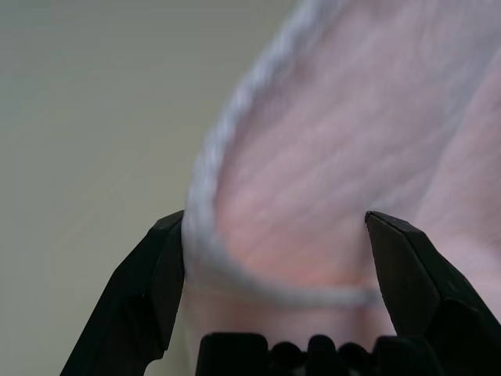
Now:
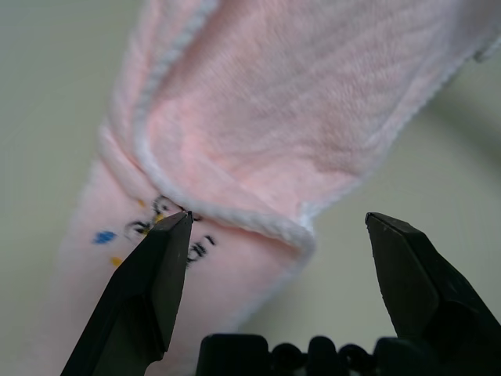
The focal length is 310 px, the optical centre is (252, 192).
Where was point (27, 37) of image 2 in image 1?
[89, 175]
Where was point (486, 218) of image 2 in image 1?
out of view
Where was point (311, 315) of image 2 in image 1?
out of view
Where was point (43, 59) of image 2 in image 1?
[99, 196]
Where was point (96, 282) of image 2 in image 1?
out of view
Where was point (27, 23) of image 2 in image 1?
[91, 161]
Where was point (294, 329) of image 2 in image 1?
out of view
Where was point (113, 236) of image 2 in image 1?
out of view
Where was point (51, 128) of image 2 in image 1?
[97, 279]
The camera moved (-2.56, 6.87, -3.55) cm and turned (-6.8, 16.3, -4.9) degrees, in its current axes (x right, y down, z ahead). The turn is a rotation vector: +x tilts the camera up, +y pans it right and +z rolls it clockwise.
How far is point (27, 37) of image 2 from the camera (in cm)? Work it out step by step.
In image 1: (89, 175)
Lens distortion: small
Without the rotation = (89, 175) rotated by (6.8, -16.3, 4.9) degrees = (-48, 107)
Shift in x = -48 - 27 = -75 px
Pixels from centre = -48 - 252 = -300 px
Depth = (focal length * move right - pixels from centre * move ahead) / shift = (310 * (-2.56) - (-300) * (-3.55)) / (-75) = (-793.6 - 1065) / (-75) = -1858.6 / (-75) = 24.8 cm
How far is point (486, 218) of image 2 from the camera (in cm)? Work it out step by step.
In image 1: out of view, so can't triangulate
Depth by eye ≈ 28.1 cm
